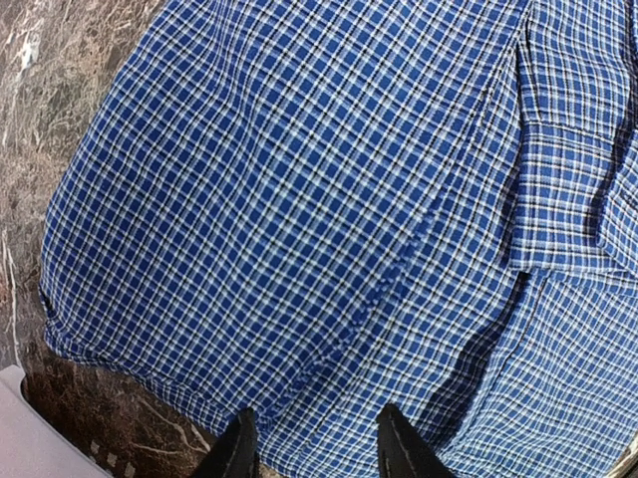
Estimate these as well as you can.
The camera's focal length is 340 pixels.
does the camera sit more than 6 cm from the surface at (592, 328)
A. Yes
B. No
A. Yes
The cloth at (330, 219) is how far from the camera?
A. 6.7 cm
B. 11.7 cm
B. 11.7 cm
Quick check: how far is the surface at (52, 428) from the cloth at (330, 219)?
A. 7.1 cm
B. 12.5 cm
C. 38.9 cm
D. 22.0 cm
D. 22.0 cm
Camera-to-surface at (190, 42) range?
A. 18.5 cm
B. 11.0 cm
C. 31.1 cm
B. 11.0 cm
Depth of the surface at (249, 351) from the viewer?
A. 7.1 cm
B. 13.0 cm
B. 13.0 cm
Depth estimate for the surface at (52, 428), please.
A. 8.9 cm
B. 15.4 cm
B. 15.4 cm
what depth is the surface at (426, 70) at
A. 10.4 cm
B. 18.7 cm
A. 10.4 cm
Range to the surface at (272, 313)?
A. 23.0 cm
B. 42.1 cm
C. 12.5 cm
C. 12.5 cm
